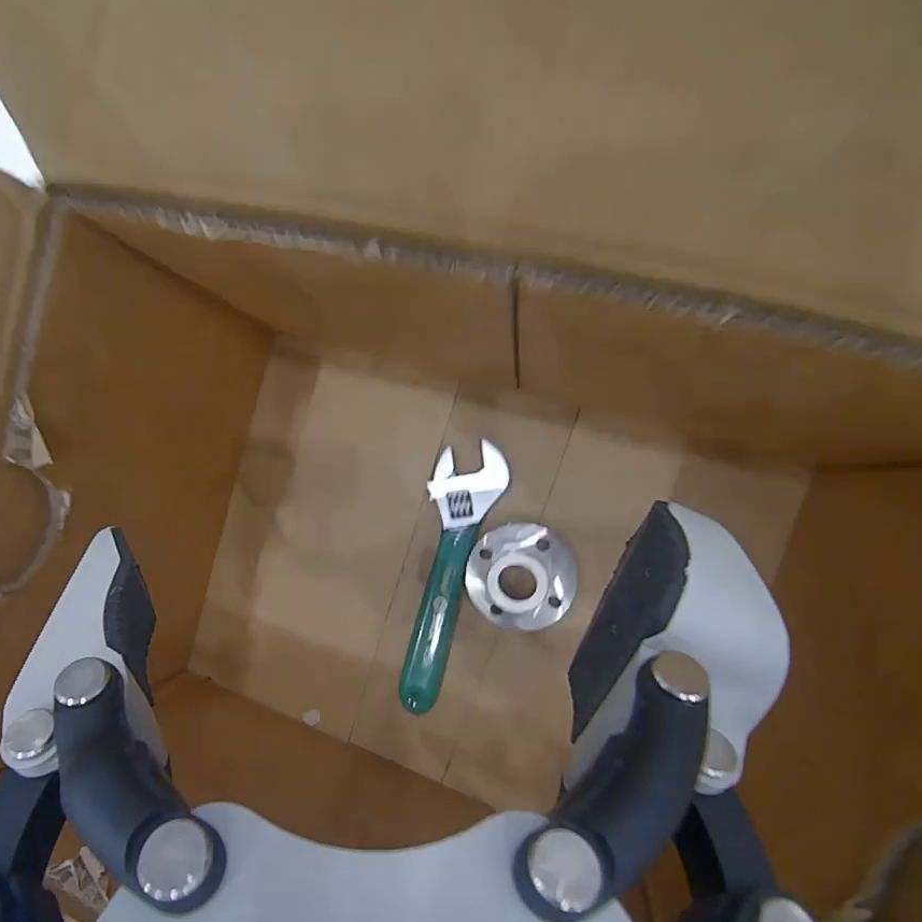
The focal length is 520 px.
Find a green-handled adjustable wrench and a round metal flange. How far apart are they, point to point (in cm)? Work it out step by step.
Green-handled adjustable wrench: pixel (461, 496), depth ≈ 27.0 cm
Round metal flange: pixel (518, 576), depth ≈ 26.4 cm
Difference in the image plane ≈ 5.0 cm
Depth difference = 27.0 - 26.4 = 0.6 cm
Distance = sqrt(difference in the image plane^2 + depth difference^2) = sqrt(5.0^2 + 0.6^2) = 5.0 cm
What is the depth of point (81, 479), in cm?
20.4
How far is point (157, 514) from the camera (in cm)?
25.6
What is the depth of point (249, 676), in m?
0.321
